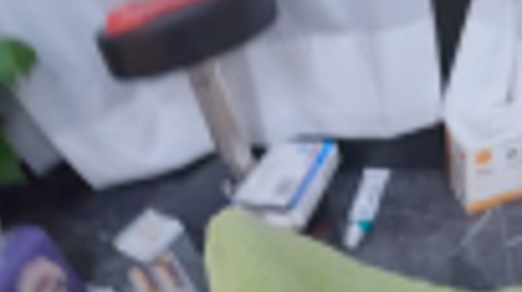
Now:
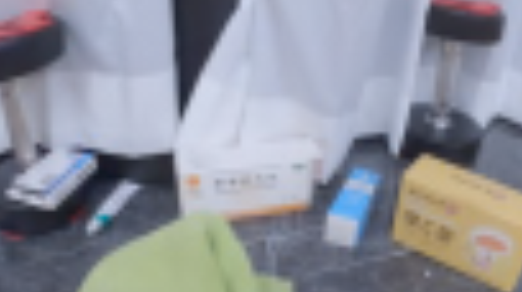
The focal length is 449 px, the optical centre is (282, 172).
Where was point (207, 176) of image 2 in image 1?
[499, 147]
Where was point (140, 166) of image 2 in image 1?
[393, 147]
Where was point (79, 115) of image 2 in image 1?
[299, 95]
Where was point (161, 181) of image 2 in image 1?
[416, 163]
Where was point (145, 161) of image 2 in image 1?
[404, 140]
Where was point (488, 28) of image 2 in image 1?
out of view
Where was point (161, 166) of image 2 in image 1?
[419, 142]
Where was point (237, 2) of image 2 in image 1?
out of view
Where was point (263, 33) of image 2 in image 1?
out of view
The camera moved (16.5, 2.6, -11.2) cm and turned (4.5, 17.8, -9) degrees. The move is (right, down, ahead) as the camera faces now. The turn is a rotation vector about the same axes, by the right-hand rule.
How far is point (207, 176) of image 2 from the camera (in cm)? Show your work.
Match in image 1: (499, 147)
Lens distortion: too large to triangulate
Depth by eye ≈ 53.9 cm
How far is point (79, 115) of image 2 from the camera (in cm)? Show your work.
Match in image 1: (299, 95)
Lens distortion: too large to triangulate
Depth by eye ≈ 57.8 cm
